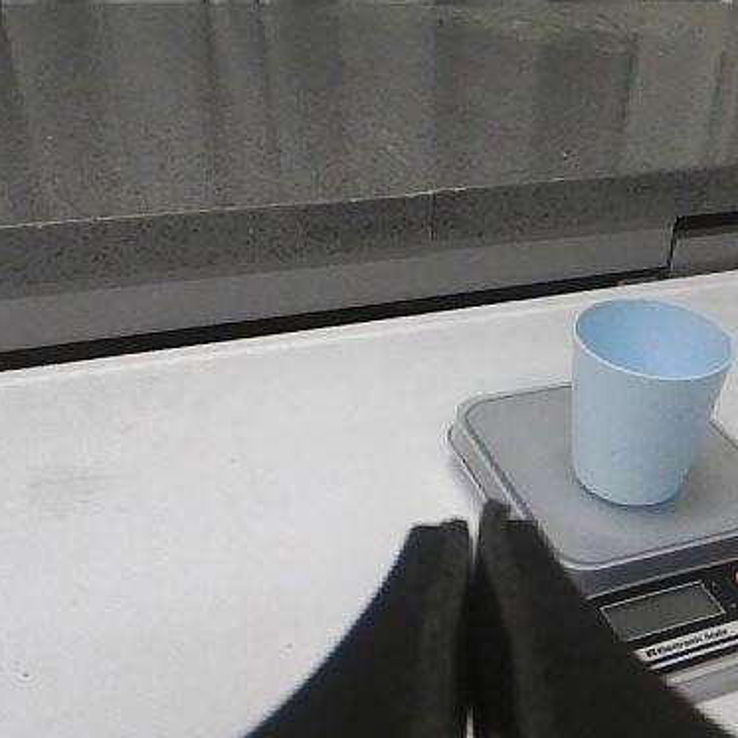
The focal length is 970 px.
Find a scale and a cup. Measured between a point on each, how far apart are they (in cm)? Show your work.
Scale: at (721, 592), depth ≈ 45.3 cm
Cup: at (651, 357), depth ≈ 49.6 cm
Difference in the image plane ≈ 11.2 cm
Depth difference = 49.6 - 45.3 = 4.3 cm
Distance = √(difference in the image plane² + depth difference²) = √(11.2² + 4.3²) = 12.0 cm
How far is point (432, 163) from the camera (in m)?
0.69
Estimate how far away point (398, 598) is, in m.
0.10
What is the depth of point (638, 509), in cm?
47.8
